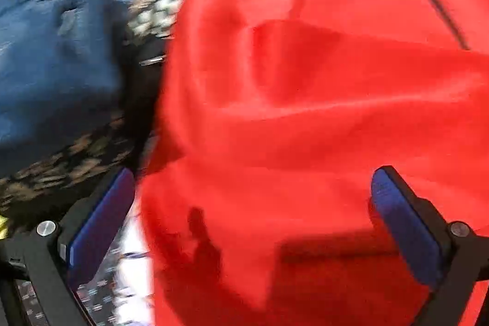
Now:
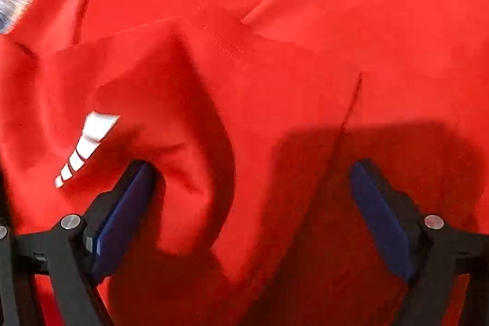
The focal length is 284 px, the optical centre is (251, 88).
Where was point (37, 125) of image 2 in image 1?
[237, 72]
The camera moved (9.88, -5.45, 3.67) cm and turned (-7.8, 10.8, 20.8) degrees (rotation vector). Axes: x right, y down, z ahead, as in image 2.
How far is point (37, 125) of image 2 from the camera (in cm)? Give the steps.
Same point in image 1: (237, 72)
Lens distortion: too large to triangulate
Depth ≈ 16.1 cm
